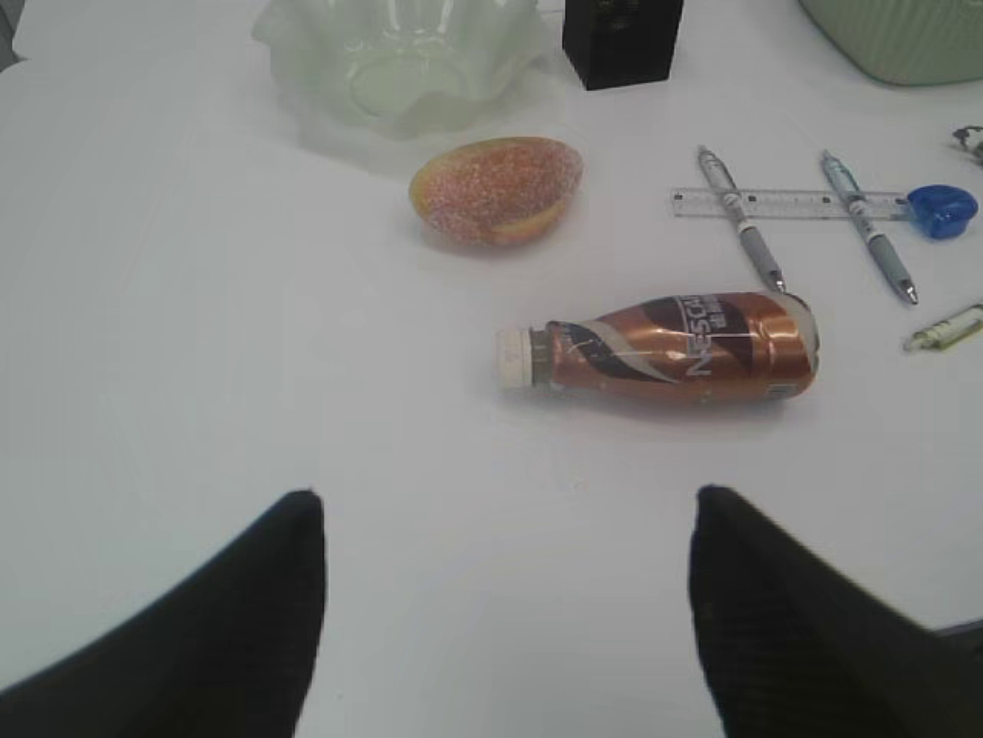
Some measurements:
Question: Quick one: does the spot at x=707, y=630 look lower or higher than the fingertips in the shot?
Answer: lower

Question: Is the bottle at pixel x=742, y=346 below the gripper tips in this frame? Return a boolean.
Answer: false

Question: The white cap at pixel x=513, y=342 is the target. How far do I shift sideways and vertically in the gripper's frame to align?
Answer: 0.007 meters to the right, 0.070 meters down

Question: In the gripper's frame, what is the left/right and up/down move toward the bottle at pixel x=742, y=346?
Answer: 0.122 meters to the right, 0.067 meters down

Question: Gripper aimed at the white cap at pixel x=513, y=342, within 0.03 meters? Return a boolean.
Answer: false

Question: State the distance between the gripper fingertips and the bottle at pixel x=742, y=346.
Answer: around 0.293 meters

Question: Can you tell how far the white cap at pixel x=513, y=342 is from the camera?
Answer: around 0.401 meters

